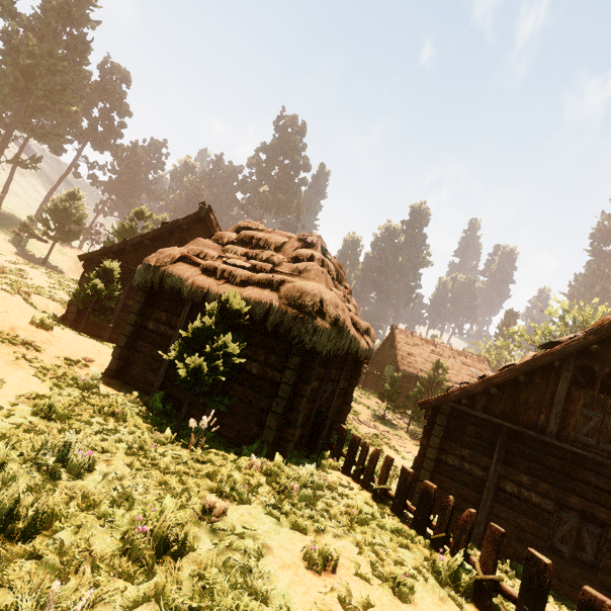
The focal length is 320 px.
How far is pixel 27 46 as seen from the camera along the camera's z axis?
36806mm

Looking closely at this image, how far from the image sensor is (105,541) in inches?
135

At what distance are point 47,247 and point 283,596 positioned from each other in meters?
50.9

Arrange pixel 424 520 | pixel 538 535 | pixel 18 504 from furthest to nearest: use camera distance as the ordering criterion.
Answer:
1. pixel 538 535
2. pixel 424 520
3. pixel 18 504

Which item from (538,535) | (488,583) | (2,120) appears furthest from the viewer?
(2,120)

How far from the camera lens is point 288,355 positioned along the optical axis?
27.4 ft

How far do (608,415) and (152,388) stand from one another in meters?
13.1

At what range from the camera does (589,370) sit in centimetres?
1529

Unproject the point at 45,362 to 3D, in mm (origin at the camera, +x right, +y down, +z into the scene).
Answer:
(-6918, 1514, 8658)

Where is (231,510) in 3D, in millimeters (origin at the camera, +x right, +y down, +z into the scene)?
(-1067, 2935, 4652)

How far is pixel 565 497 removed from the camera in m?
8.69

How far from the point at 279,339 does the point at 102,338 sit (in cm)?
1211

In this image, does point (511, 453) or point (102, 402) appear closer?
point (102, 402)

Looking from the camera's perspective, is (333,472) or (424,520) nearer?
(424,520)

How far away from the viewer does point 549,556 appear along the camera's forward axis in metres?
8.56

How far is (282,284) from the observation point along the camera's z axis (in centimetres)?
851

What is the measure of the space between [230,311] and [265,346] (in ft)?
4.50

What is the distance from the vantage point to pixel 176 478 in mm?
4827

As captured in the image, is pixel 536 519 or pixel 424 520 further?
pixel 536 519

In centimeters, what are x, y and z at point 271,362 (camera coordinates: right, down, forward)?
(-89, 150, 850)

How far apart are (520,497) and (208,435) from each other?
350 inches

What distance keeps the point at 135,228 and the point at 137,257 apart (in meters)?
15.6

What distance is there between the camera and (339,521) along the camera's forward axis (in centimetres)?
528
